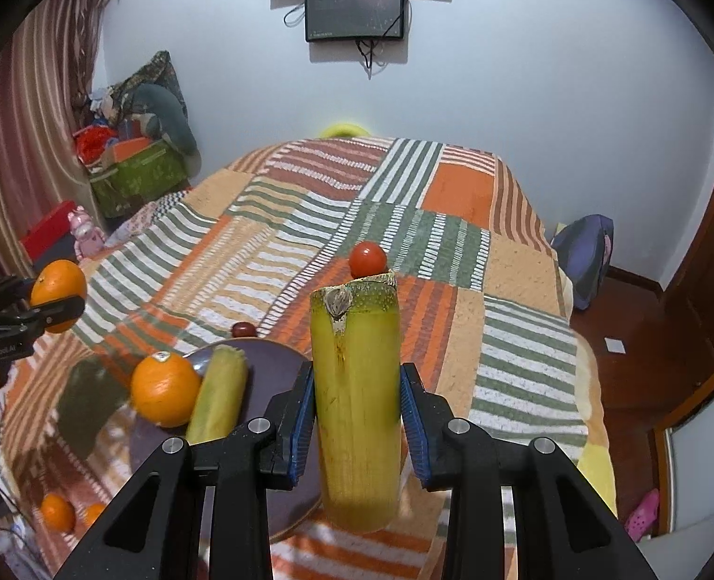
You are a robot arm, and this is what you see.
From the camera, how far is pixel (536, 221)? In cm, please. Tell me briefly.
Depth: 47.4 centimeters.
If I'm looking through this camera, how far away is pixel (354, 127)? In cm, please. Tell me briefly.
I'd say 114.3 centimeters.
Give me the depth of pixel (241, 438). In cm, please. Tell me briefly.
About 6.9 centimeters from the camera.
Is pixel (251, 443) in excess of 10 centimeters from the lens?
no
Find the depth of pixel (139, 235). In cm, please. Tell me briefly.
The camera is 36.4 centimeters from pixel (139, 235).
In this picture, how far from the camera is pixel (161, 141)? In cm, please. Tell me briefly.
116.0 centimeters from the camera.
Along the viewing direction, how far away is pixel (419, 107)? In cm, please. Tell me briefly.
I'd say 103.1 centimeters.
